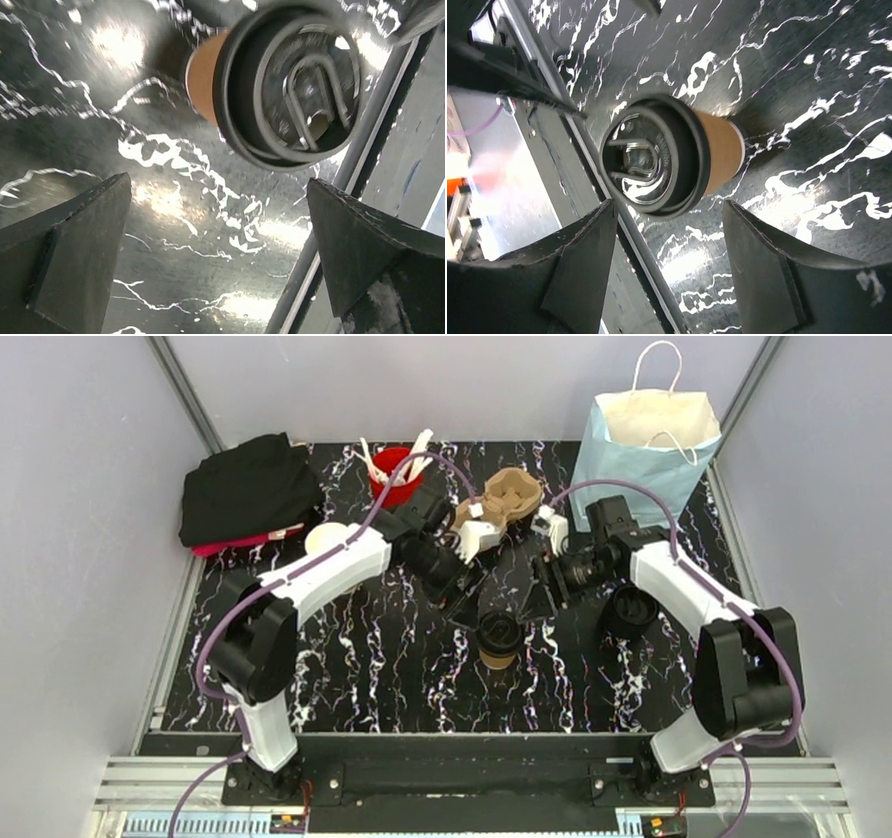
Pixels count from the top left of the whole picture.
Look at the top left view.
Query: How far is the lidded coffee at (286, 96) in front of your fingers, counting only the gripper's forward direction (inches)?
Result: 1.5 in
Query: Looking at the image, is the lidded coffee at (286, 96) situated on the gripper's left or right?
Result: Right
